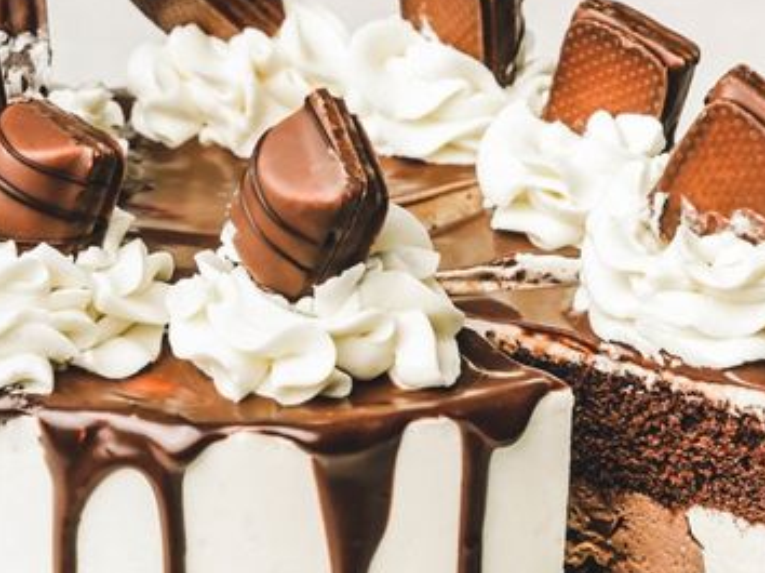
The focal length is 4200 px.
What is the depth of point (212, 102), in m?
0.82
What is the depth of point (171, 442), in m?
0.68
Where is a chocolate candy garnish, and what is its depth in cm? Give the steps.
Pixel: (307, 197)
Endpoints: (279, 292), (342, 100)
Apparent size = sqrt((342 - 279)^2 + (292 - 100)^2) = 202 px
Real size ≈ 3.4 cm
Depth = focal length * real size / apparent size = 4200 * 3.4 / 202 = 70.7 cm
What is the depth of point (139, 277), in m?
0.71
